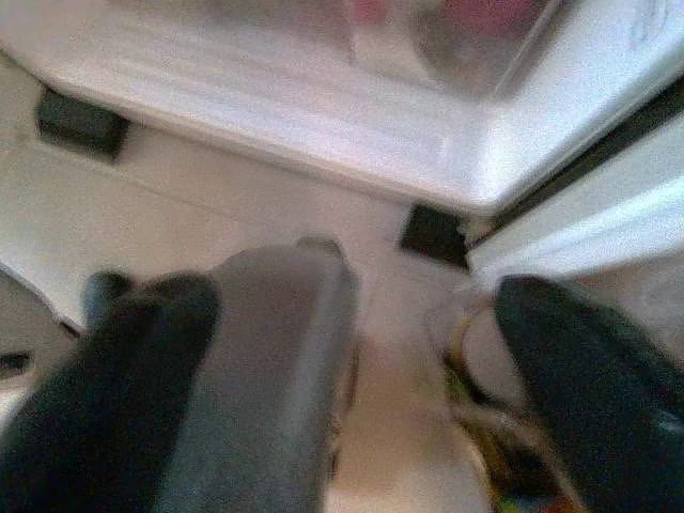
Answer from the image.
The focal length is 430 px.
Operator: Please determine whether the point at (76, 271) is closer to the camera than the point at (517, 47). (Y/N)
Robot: N.
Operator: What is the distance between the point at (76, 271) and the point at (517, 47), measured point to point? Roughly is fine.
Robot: 24 in.
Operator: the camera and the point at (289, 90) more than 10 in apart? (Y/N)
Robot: Y.
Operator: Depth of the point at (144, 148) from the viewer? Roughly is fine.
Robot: 24 in.
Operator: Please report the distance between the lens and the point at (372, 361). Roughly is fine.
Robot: 22 in.
